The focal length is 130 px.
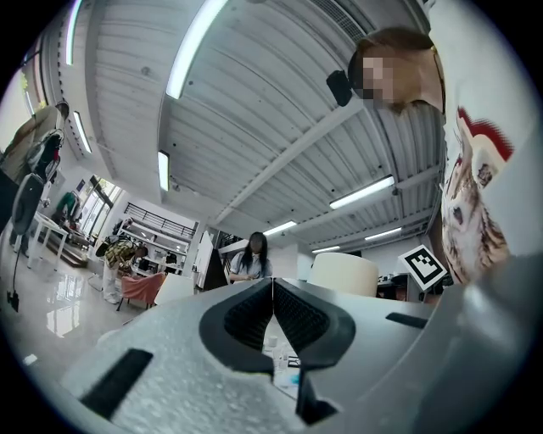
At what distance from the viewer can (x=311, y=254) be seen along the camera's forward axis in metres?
5.725

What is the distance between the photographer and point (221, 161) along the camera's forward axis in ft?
7.291

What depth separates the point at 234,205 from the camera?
10.423 ft

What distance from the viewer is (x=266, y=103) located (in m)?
1.333

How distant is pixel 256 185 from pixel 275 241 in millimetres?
3556

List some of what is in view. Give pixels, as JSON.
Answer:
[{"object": "cup", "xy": [344, 274]}]

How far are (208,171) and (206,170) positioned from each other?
0.131 feet

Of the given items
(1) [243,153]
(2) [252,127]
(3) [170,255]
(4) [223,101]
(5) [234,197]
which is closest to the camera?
(4) [223,101]

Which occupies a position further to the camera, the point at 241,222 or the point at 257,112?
the point at 241,222

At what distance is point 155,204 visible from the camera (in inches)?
144.38

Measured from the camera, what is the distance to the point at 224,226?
471.8 centimetres

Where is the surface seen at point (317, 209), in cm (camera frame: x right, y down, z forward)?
(124.4, -16.8, 331.8)

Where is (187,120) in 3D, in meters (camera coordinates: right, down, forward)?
(-1.306, -1.481, 1.494)

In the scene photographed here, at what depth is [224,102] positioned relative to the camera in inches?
51.94

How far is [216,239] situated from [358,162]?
859.6cm

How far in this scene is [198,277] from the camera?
552.0cm

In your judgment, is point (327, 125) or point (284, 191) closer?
point (327, 125)

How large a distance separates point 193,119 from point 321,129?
188.1 centimetres
